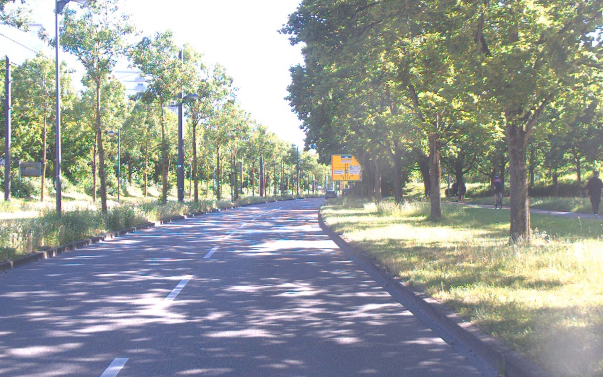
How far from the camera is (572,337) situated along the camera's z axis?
6589 mm

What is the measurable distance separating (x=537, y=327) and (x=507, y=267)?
519cm

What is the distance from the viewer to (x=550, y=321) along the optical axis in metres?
7.27

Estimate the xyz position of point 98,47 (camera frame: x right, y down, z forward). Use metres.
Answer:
(-6.99, -4.63, 24.66)

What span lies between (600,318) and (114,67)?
2047 cm

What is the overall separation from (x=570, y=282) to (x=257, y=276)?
4.84m

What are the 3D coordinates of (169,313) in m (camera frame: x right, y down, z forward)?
(-1.57, 1.41, 8.59)

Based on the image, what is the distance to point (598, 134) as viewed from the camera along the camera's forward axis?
47071 millimetres

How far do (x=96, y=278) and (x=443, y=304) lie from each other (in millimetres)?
5900

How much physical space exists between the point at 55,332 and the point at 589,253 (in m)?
10.6

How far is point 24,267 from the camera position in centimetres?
1312

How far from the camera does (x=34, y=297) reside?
31.7 ft

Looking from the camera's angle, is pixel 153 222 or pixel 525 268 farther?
pixel 153 222

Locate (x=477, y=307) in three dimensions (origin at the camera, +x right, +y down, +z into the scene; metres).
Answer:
(1.96, 1.27, 8.25)

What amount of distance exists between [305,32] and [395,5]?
6334 mm

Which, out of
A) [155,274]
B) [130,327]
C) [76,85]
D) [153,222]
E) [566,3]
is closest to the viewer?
[130,327]

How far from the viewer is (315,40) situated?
61.5ft

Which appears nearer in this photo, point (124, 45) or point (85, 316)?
point (85, 316)

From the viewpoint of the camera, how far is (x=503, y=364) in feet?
20.5

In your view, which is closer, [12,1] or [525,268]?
[525,268]

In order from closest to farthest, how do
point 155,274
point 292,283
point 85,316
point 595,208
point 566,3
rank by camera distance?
point 85,316 → point 292,283 → point 155,274 → point 566,3 → point 595,208

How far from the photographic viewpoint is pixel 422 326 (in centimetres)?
806

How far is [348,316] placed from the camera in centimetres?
852
